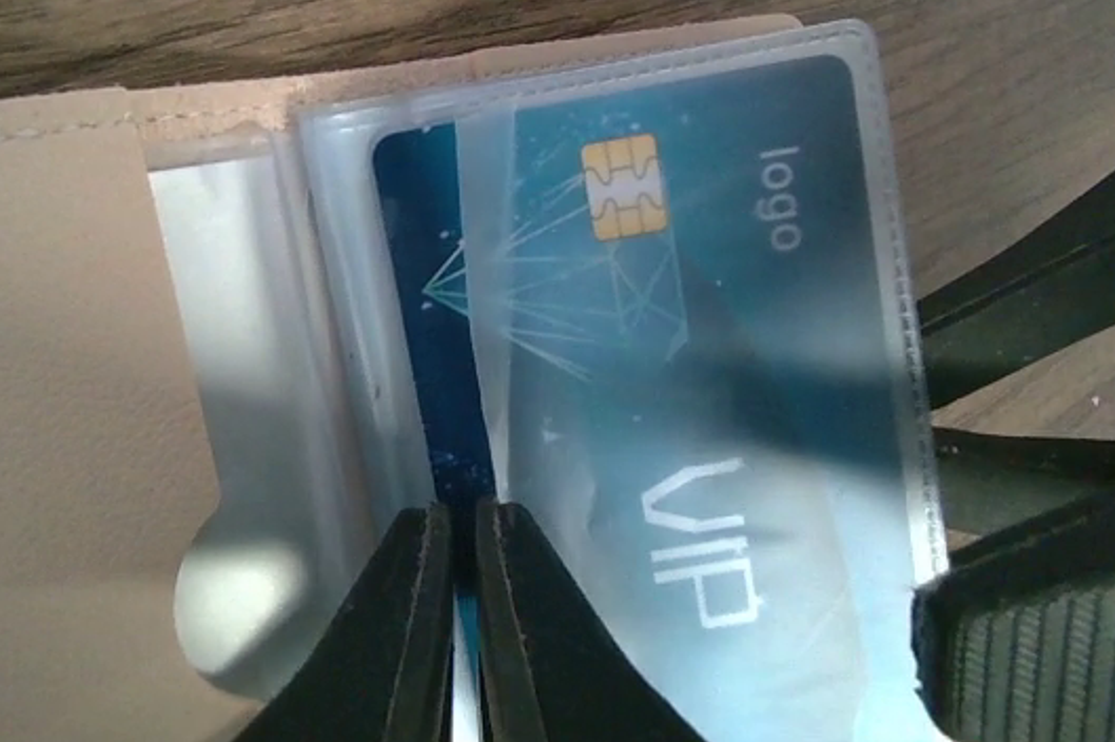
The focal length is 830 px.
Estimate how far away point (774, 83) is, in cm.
9.6
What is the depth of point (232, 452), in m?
0.083
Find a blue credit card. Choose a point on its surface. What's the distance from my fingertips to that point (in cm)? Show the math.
Where the fingertips would meet: pixel (464, 554), depth ~ 9.5 cm
Blue credit card: pixel (669, 268), depth ~ 9.5 cm
Forward = object depth - fingertip depth = 9.5 - 9.5 = 0.0 cm
Right of the fingertips ~ 2.4 cm
Down from the fingertips ~ -3.3 cm
Distance = sqrt(forward**2 + right**2 + down**2) = sqrt(0.0**2 + 2.4**2 + (-3.3)**2) = 4.1 cm
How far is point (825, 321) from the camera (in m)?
0.096
